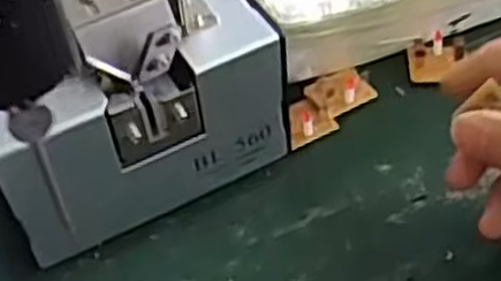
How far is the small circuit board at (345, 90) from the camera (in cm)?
43.3
